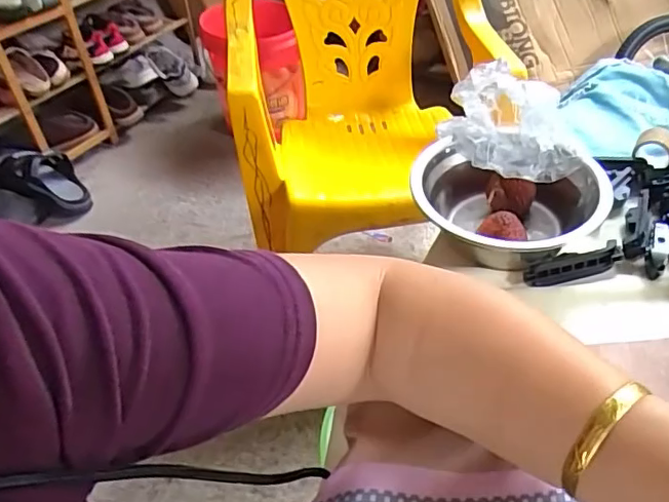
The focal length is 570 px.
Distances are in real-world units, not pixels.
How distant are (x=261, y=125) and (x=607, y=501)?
0.96 metres

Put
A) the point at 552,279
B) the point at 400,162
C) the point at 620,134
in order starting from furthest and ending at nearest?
the point at 400,162
the point at 620,134
the point at 552,279

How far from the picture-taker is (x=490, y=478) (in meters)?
0.28

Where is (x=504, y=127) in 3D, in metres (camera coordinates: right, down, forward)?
(0.133, -0.096, 0.427)

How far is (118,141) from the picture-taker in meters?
2.24

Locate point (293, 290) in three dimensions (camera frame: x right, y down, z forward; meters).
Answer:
(-0.017, 0.018, 0.276)

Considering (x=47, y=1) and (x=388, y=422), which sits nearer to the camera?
(x=388, y=422)

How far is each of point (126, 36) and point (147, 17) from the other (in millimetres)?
136

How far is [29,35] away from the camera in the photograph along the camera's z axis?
6.696 feet

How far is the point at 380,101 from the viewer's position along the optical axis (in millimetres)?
1426

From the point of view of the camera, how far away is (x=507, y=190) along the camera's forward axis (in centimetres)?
40.6

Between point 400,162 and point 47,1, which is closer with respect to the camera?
point 400,162

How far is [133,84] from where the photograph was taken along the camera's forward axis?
2290 millimetres

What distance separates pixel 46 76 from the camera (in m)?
1.92

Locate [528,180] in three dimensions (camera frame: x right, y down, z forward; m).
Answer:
(0.143, -0.052, 0.401)

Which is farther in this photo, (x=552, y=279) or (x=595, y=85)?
(x=595, y=85)

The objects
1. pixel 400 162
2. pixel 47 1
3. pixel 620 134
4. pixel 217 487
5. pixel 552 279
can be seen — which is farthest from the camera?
pixel 47 1

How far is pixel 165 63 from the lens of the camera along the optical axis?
7.350ft

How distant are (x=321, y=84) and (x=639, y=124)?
103.2 cm

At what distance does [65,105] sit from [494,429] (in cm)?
218.6

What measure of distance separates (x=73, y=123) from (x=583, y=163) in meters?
2.08

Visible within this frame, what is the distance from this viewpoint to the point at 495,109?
42.4 centimetres

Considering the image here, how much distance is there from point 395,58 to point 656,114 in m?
1.00
